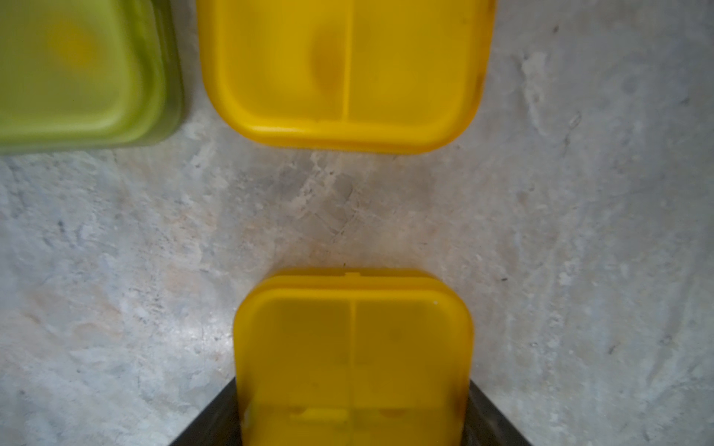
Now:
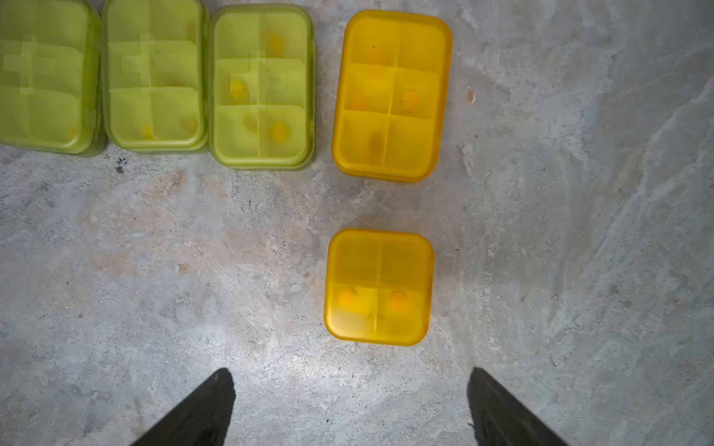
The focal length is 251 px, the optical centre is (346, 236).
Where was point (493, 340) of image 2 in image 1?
[556, 417]
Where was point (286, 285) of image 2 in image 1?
[181, 379]
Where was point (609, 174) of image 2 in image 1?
out of view
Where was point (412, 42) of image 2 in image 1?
out of view
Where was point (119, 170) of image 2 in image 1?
out of view
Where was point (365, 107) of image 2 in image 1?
out of view
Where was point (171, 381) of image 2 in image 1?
out of view
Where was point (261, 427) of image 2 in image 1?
out of view
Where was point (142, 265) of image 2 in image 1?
out of view
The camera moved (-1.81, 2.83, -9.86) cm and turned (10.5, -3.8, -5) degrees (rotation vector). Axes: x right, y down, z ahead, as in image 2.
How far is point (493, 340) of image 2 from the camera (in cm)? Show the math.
In image 1: (556, 417)
Lens distortion: small, but non-square pixels can throw off triangulation
Estimated depth ≈ 18.6 cm
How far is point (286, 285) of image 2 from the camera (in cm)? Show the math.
In image 1: (181, 379)
Lens distortion: small, but non-square pixels can throw off triangulation
Estimated depth ≈ 19.0 cm
